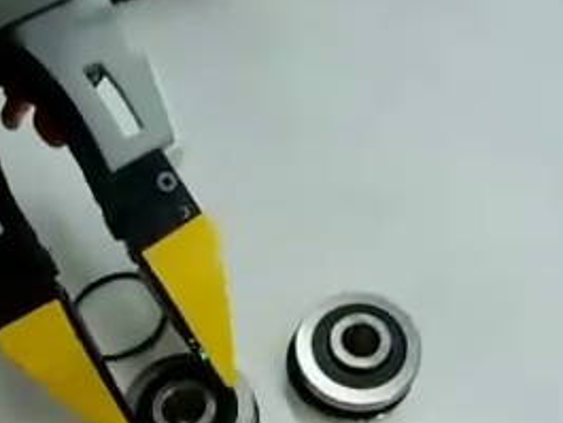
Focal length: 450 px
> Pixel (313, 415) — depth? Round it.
14 centimetres.
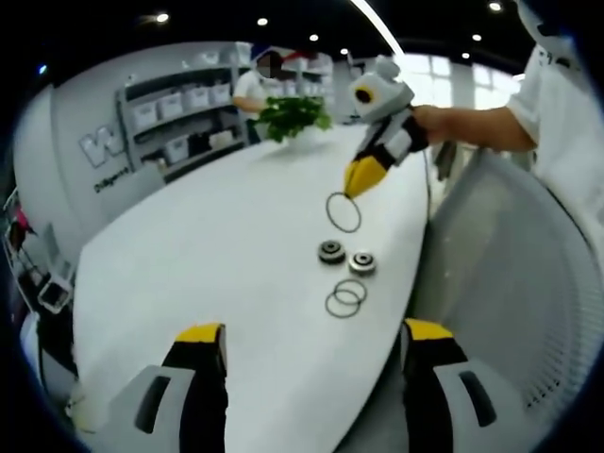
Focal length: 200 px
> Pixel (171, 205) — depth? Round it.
62 centimetres.
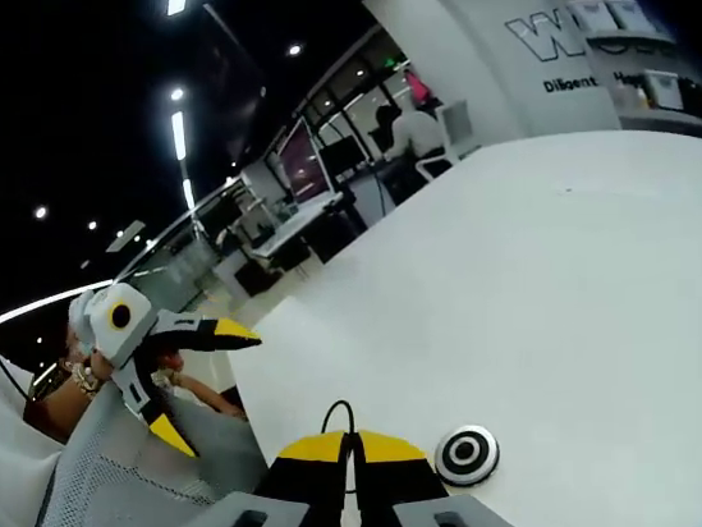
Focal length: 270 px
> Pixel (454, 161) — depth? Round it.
166 centimetres.
